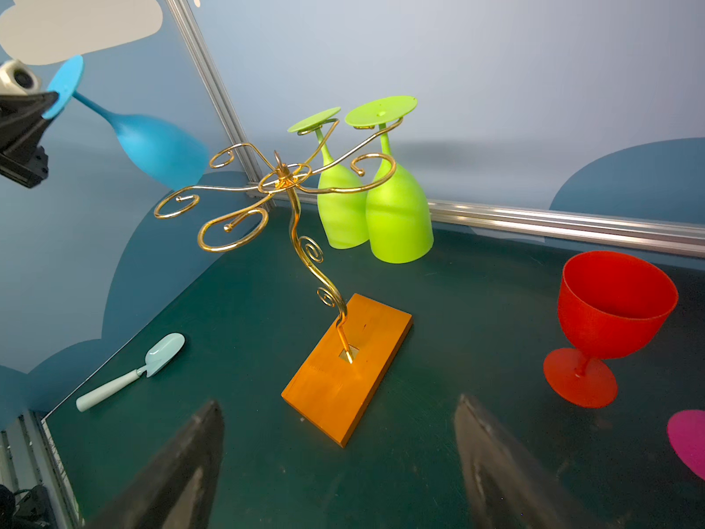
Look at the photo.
Q1. I want to know how far point (x=388, y=391) is from the camera. Reply in plain English.
A1. I'd estimate 45.3 cm.

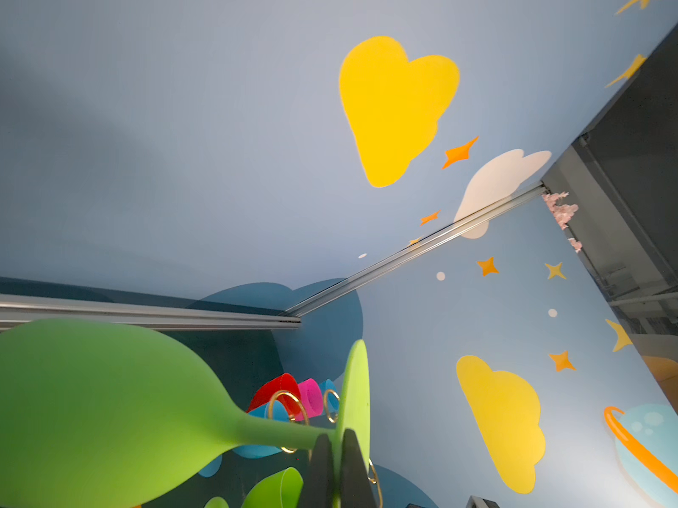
Q2. I want to know how far point (x=539, y=451) is from the camera. Reply in plain English.
A2. I'd estimate 73.1 cm.

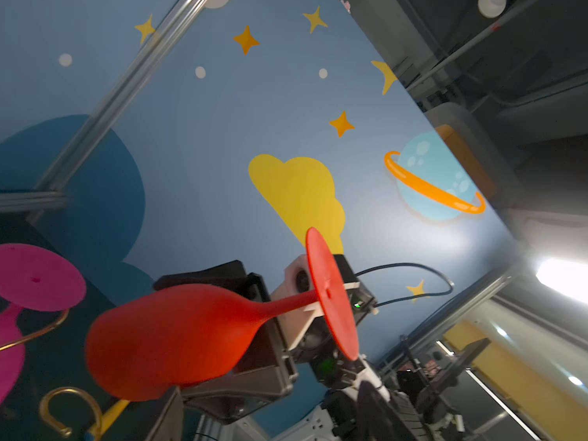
Q3. I want to know how far point (x=234, y=390) is from the camera. Reply in plain English.
A3. I'd estimate 16.6 cm.

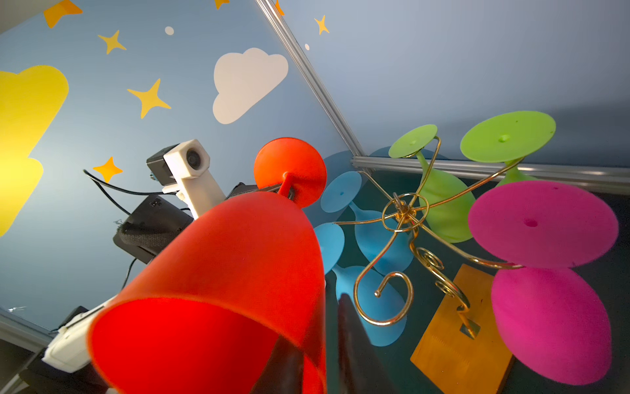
Q4. I want to know how far point (x=257, y=241) is from the camera. Reply in plain English.
A4. I'd estimate 8.5 cm.

